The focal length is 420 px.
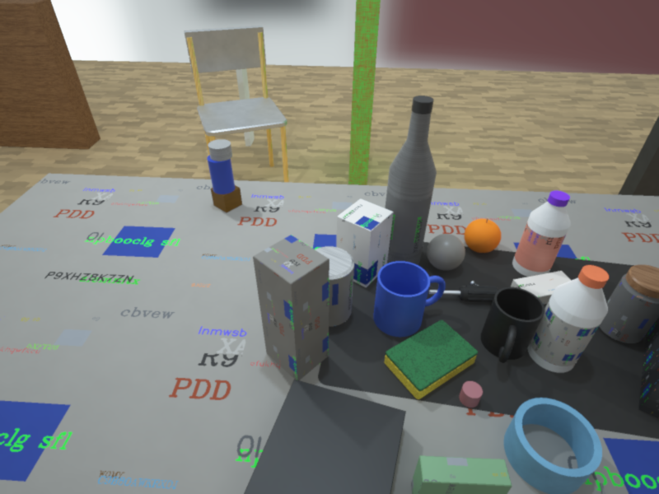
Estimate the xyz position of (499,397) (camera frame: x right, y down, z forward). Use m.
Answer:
(0.231, 0.204, 0.565)

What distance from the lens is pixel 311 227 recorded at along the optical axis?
866mm

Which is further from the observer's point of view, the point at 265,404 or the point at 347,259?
the point at 347,259

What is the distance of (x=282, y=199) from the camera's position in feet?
3.116

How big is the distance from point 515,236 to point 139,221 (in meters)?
0.780

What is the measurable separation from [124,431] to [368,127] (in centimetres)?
207.7

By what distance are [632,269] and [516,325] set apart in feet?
0.654

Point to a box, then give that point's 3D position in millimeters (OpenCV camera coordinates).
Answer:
(294, 305), at (-41, 68, 486)

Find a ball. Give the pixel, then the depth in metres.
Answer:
[446,252], 0.721 metres

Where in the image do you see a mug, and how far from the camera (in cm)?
[511,326], 56.7 cm

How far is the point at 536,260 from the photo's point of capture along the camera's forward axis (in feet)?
2.385

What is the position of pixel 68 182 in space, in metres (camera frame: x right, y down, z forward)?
(-0.629, -0.156, 1.003)

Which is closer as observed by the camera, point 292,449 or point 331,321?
point 292,449

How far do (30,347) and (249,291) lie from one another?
33.2 centimetres

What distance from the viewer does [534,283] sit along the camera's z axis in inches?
27.79

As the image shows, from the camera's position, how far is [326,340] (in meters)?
0.587

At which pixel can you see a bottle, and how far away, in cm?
[543,236], 69.7 cm

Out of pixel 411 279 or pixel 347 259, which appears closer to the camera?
pixel 347 259

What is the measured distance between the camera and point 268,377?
0.586 m

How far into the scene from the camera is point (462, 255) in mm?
730

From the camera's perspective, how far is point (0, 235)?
2.750 ft
